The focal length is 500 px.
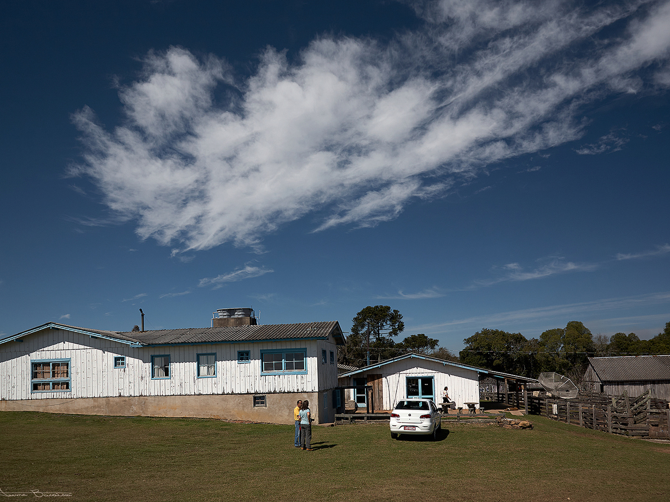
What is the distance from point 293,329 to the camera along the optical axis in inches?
1190

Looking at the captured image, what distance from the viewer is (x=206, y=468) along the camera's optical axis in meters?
14.8

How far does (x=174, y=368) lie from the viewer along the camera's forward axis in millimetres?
29620

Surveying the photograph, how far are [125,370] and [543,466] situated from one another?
78.0ft

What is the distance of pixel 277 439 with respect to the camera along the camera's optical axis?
21.5m

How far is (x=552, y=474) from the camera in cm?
1404

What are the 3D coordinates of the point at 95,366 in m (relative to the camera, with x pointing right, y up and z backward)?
(-14.27, -6.93, -29.81)

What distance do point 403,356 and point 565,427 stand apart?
10.9 metres

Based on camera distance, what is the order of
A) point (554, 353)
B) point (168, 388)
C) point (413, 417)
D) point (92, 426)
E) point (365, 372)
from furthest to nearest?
point (554, 353)
point (365, 372)
point (168, 388)
point (92, 426)
point (413, 417)

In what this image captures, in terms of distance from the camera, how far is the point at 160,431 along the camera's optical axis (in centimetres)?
2354

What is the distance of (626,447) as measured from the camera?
20.5 metres

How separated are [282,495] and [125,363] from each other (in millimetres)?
21559

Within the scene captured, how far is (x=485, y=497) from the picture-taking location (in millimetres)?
11393

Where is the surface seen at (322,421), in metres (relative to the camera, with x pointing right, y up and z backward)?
(-0.72, -10.07, -29.23)

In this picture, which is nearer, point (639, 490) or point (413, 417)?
point (639, 490)

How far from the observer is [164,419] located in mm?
28182

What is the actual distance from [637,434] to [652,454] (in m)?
7.30

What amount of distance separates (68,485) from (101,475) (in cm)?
133

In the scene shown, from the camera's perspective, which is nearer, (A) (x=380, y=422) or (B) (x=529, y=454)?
(B) (x=529, y=454)

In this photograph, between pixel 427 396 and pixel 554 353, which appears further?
pixel 554 353

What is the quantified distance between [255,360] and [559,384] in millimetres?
29153

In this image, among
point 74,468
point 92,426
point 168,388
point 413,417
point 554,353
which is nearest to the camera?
point 74,468

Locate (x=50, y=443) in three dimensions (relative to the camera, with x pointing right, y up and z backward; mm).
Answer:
(-10845, -7376, -19074)
